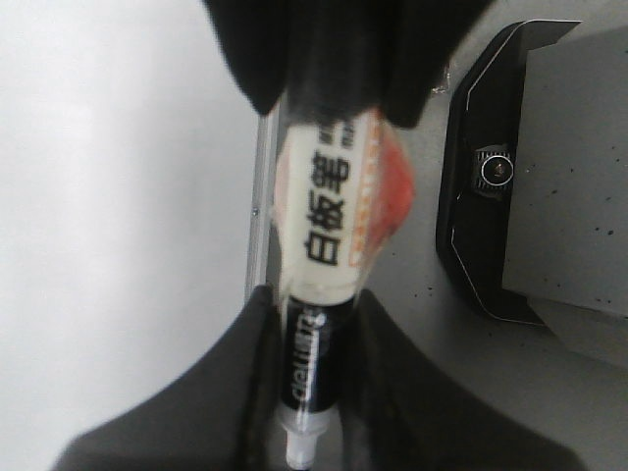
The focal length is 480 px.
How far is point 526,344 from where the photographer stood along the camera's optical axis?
0.978m

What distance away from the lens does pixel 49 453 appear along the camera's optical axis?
242 millimetres

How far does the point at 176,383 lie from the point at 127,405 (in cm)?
22.9

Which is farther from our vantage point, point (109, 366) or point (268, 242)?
point (268, 242)

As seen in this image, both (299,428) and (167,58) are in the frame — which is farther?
(167,58)

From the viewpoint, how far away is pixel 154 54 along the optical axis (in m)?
0.260

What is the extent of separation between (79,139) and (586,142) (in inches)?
23.44

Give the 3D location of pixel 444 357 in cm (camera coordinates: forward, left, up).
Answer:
(100.3, -26.8, -29.9)

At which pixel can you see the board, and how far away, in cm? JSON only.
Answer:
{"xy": [118, 196], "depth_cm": 25.4}

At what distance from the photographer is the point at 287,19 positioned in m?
0.072

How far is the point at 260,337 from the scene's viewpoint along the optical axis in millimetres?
93

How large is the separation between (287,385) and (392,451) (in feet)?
0.123

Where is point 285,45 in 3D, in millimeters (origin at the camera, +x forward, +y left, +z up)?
(76, 5, 26)

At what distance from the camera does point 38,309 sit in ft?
0.758

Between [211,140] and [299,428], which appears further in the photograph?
[211,140]

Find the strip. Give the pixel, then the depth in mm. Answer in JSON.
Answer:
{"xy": [260, 216], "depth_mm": 334}

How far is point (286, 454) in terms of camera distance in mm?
110

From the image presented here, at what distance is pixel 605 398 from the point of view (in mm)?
963

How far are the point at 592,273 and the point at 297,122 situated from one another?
1.980 ft
